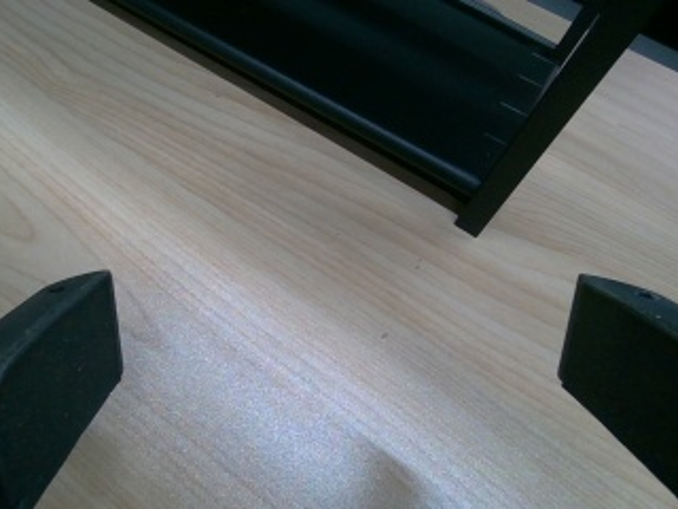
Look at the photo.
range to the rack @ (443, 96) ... 25.6 cm.
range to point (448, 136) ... 22.9 cm.
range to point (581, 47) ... 15.1 cm.
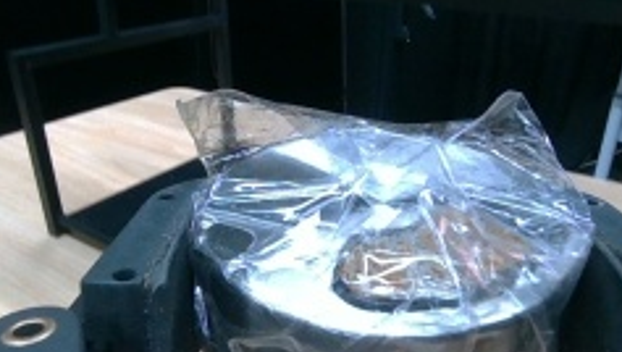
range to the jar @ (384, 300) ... 6.6 cm.
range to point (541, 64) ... 203.1 cm.
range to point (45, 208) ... 35.8 cm.
